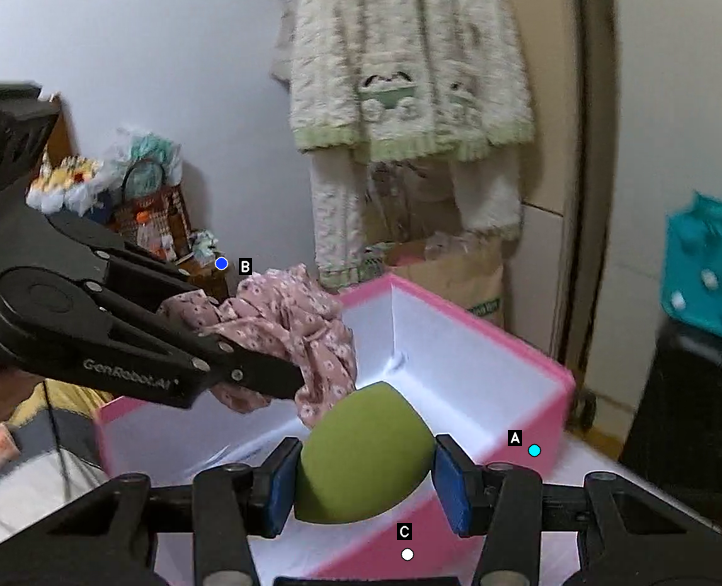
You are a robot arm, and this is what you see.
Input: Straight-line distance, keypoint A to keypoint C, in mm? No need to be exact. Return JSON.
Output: {"estimate_mm": 117}
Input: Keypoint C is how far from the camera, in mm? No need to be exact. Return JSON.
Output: {"estimate_mm": 234}
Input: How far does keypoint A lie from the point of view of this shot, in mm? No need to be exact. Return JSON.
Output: {"estimate_mm": 293}
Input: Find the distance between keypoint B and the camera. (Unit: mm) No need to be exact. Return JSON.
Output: {"estimate_mm": 1163}
